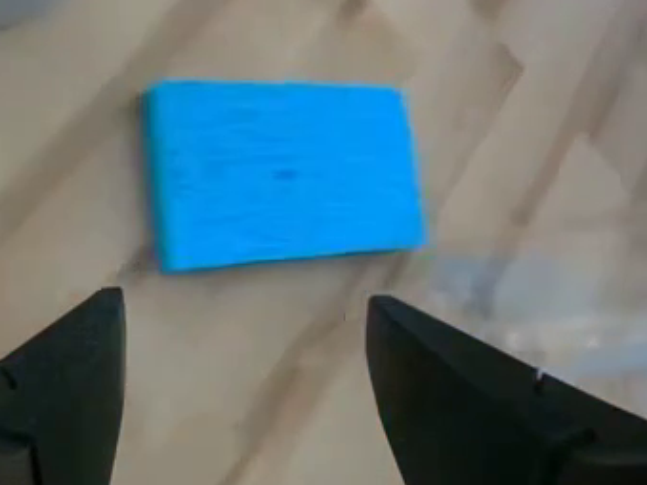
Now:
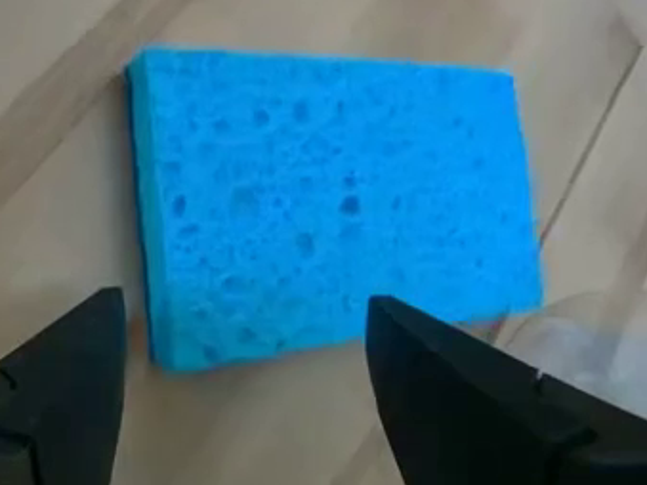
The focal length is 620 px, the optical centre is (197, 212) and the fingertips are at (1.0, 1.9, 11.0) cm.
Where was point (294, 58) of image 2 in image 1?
[255, 84]
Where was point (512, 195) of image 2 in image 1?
[398, 172]
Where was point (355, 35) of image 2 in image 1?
[297, 68]
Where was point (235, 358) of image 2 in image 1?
[214, 263]
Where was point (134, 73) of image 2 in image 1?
[148, 98]
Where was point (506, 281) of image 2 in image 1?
[396, 225]
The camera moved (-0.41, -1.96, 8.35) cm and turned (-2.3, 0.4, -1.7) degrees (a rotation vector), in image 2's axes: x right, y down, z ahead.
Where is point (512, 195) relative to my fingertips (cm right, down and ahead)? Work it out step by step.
Same point in image 1: (398, 172)
Lens distortion: small
Without the rotation = (398, 172) rotated by (2.3, -0.4, 1.7) degrees = (395, 153)
Shift in x = 395 − 512 = -117 px
Pixels from centre = 395 − 197 = 198 px
Depth = (focal length × move right − pixels from centre × move ahead) / shift = (620 × (-0.41) − 198 × 8.35) / (-117) = (-254.2 − 1653.3) / (-117) = -1907.5 / (-117) = 16.3 cm
Right of the camera = (x − centre x) × depth / focal length = (512 − 197) × 16.3 / 620 = 8.3 cm
Down from the camera = (y − centre y) × depth / focal length = (195 − 212) × 16.3 / 620 = -0.4 cm
Offset = (right, down, depth) − fingertips = (8.3, -0.4, 16.3) − (1.0, 1.9, 11.0) = (7.3, -2.3, 5.3) cm
Between the fingers? no
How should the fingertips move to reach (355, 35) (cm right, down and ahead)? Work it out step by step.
Same point in image 1: (297, 68)
Lens distortion: small
Without the rotation = (297, 68) rotated by (2.3, -0.4, 1.7) degrees = (298, 45)
Shift in x = 298 − 355 = -57 px
Pixels from centre = 298 − 197 = 101 px
Depth = (focal length × move right − pixels from centre × move ahead) / shift = (620 × (-0.41) − 101 × 8.35) / (-57) = (-254.2 − 843.35) / (-57) = -1097.55 / (-57) = 19.3 cm
Right of the camera = (x − centre x) × depth / focal length = (355 − 197) × 19.3 / 620 = 4.9 cm
Down from the camera = (y − centre y) × depth / focal length = (35 − 212) × 19.3 / 620 = -5.5 cm
Offset = (right, down, depth) − fingertips = (4.9, -5.5, 19.3) − (1.0, 1.9, 11.0) = (3.9, -7.4, 8.3) cm
Between the fingers? no
